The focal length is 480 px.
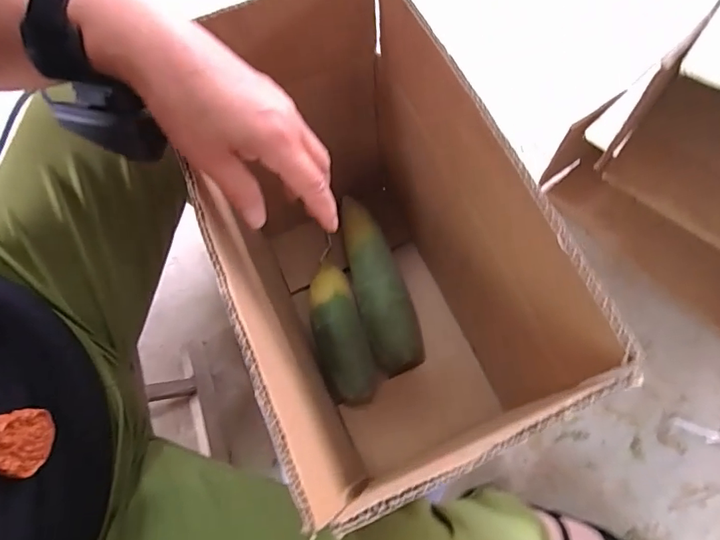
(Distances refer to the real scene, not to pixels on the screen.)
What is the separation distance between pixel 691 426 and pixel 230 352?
0.676 metres

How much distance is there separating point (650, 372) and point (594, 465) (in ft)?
0.523

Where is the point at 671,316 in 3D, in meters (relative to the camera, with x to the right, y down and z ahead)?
(0.472, 0.070, 0.723)

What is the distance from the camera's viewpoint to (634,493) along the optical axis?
648 millimetres

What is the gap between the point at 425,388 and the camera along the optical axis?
60.5cm

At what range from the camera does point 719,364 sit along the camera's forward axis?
0.696m

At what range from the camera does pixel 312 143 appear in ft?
1.029

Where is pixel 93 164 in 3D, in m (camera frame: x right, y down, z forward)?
(-0.218, -0.087, 0.399)

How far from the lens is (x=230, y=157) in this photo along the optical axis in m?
0.287

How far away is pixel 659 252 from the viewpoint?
72.5 cm

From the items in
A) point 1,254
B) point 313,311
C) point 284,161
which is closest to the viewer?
point 284,161

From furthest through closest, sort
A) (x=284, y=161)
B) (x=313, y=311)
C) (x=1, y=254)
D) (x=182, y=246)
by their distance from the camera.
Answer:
(x=182, y=246), (x=313, y=311), (x=1, y=254), (x=284, y=161)

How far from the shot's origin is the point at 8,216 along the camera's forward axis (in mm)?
404

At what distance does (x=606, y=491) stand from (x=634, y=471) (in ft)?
0.166

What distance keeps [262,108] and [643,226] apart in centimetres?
66.2

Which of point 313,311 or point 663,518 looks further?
point 663,518

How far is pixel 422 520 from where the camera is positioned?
0.298 meters

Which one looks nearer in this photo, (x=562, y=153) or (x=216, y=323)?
(x=562, y=153)

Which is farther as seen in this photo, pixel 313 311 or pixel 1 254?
pixel 313 311

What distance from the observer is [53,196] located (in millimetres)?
403

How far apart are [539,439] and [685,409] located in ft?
0.706

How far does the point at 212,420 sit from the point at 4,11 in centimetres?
57.6

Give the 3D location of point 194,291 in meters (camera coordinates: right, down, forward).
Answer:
(-0.275, 0.035, 0.813)
